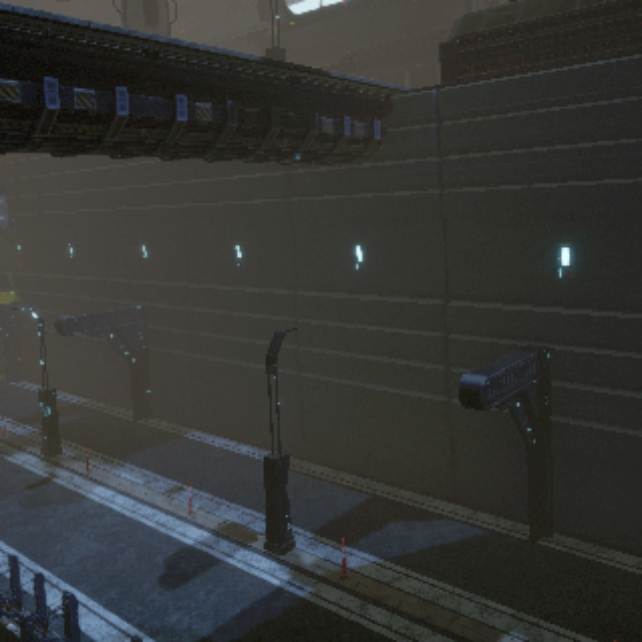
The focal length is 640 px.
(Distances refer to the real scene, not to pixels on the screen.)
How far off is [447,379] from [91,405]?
19.4m

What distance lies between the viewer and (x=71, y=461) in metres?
24.7

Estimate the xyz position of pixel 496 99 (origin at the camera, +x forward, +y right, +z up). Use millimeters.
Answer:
(16014, 4613, 5833)

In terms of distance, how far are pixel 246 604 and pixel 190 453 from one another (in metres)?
9.92

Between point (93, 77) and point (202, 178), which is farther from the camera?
point (202, 178)

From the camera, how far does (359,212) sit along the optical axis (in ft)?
64.6

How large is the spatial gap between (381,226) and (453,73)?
4989 millimetres

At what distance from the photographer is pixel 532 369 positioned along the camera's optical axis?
15650 mm

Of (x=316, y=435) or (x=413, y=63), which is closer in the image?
(x=316, y=435)

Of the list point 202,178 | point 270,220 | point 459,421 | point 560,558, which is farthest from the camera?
point 202,178

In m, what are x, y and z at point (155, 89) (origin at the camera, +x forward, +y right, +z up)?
(12.90, -3.32, 4.75)

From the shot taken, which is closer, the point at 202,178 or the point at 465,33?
the point at 465,33

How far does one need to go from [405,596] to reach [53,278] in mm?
25266

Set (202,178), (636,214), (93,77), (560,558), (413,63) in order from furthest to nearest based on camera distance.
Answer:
(413,63)
(202,178)
(560,558)
(636,214)
(93,77)

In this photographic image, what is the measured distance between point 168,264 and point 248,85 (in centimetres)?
1411

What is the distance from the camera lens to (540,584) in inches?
596

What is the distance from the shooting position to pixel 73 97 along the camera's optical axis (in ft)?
37.8

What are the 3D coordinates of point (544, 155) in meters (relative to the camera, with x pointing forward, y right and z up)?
(15.43, 5.64, 4.18)

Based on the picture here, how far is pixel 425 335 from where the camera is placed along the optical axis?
18.8 metres

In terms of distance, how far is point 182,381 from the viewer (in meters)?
27.7

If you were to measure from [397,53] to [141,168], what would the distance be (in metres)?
14.2

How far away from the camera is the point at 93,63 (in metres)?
11.5

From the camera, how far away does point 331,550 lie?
1733cm
